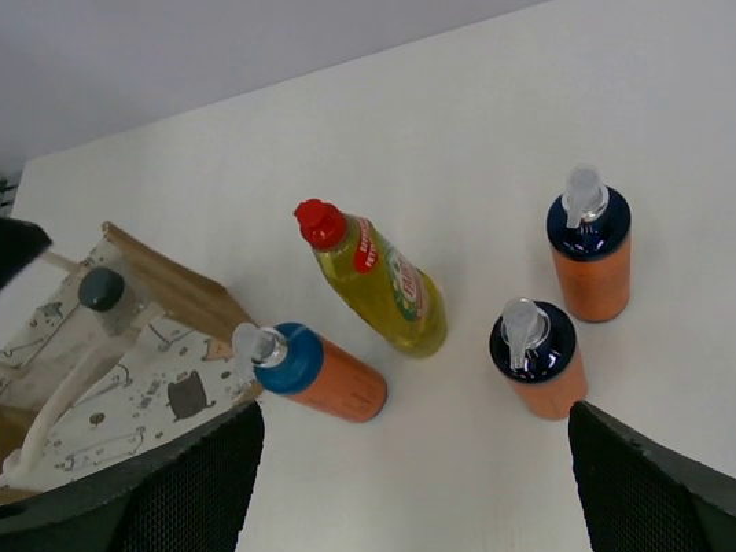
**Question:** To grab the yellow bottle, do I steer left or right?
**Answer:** left

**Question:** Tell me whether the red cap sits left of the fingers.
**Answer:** yep

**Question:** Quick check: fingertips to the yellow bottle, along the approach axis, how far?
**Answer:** 198 mm

